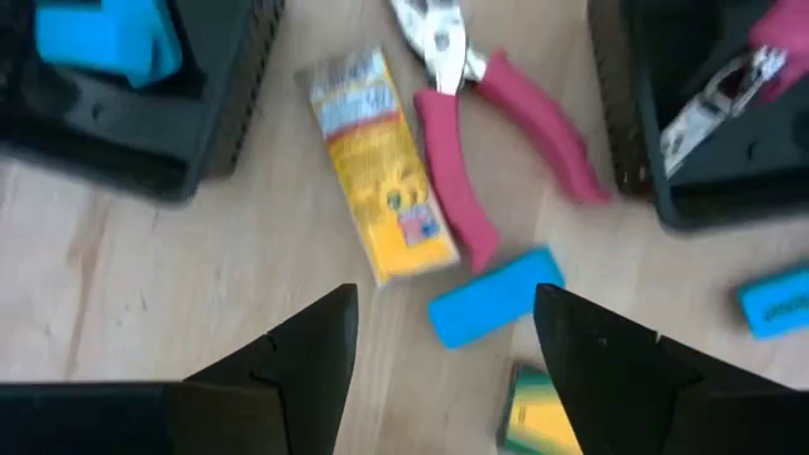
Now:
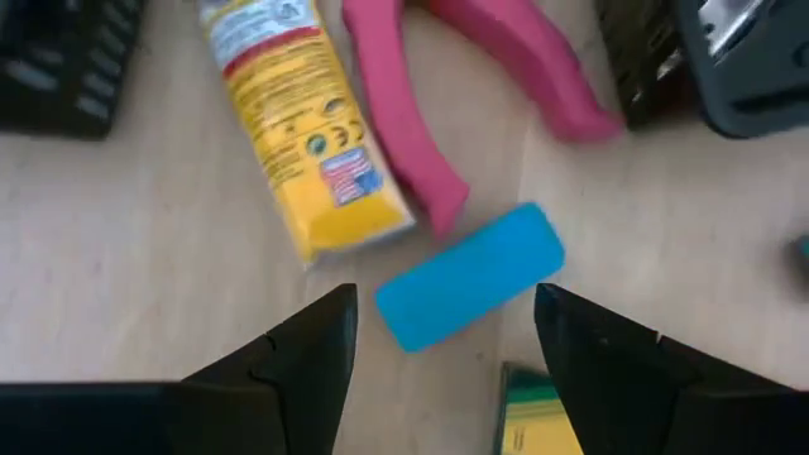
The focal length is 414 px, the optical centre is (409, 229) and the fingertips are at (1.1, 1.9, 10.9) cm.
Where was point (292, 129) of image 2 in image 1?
[377, 189]
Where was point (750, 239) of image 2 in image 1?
[702, 286]
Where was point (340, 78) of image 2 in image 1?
[413, 151]
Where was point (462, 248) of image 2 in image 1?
[492, 278]
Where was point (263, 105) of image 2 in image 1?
[357, 169]
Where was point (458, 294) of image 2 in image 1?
[487, 311]
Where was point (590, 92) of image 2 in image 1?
[592, 172]
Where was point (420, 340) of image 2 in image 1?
[457, 340]
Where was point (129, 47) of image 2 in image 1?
[252, 115]
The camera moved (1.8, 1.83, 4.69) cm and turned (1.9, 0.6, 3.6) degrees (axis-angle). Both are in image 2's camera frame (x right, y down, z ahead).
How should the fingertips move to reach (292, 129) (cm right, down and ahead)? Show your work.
Same point in image 1: (377, 189)
Lens distortion: small
With the camera's turn undone = (377, 189) rotated by (-1.9, -0.6, -3.6) degrees = (371, 205)
Shift in x = 371 - 292 = 79 px
Pixels from centre = 371 - 409 = -38 px
Depth = (focal length × move right - pixels from centre × move ahead) / shift = (414 × 1.8 - (-38) × 4.69) / 79 = (745.2 - (-178.22)) / 79 = 923.42 / 79 = 11.7 cm
Right of the camera = (x - centre x) × depth / focal length = (292 - 409) × 11.7 / 414 = -3.3 cm
Down from the camera = (y - centre y) × depth / focal length = (129 - 229) × 11.7 / 414 = -2.8 cm
Offset = (right, down, depth) - fingertips = (-3.3, -2.8, 11.7) - (1.1, 1.9, 10.9) = (-4.4, -4.7, 0.8) cm
Between the fingers? no
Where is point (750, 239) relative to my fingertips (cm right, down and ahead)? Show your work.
Same point in image 1: (702, 286)
Lens distortion: small
With the camera's turn undone = (702, 286) rotated by (-1.9, -0.6, -3.6) degrees = (700, 281)
Shift in x = 700 - 750 = -50 px
Pixels from centre = 700 - 409 = 291 px
Depth = (focal length × move right - pixels from centre × move ahead) / shift = (414 × 1.8 - 291 × 4.69) / (-50) = (745.2 - 1364.79) / (-50) = -619.59 / (-50) = 12.4 cm
Right of the camera ≈ 10.4 cm
Down from the camera ≈ 0.3 cm
Offset = (right, down, depth) - fingertips = (10.4, 0.3, 12.4) - (1.1, 1.9, 10.9) = (9.3, -1.6, 1.5) cm
Between the fingers? no
